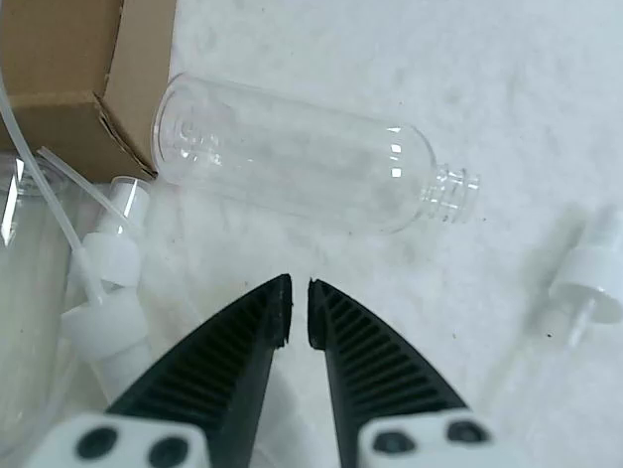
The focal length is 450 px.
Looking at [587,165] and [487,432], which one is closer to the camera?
[487,432]

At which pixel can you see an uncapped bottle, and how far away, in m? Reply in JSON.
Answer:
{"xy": [290, 164], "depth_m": 0.187}

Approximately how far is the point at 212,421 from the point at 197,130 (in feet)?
0.45

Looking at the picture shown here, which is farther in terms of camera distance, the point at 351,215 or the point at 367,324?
the point at 351,215

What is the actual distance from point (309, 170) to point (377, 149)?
0.03 metres

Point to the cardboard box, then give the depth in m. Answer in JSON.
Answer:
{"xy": [62, 55], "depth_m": 0.154}

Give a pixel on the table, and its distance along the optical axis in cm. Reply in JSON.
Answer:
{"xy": [508, 114], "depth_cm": 19.2}

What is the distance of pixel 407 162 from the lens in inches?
7.30

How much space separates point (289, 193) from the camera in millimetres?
183

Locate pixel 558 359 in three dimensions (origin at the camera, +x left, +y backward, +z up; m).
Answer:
(-0.088, -0.159, -0.044)

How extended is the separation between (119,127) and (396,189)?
107mm

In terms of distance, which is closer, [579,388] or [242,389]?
[242,389]

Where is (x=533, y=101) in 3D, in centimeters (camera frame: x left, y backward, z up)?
(-9.7, -19.4, 5.8)

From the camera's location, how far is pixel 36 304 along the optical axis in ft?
0.55

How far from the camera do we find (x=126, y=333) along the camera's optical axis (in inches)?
6.25

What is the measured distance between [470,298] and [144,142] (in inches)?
5.49

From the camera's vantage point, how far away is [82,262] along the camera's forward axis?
0.537ft

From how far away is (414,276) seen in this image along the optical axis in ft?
0.56

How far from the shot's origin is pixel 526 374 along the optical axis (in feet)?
0.52

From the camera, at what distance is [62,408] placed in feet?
0.51
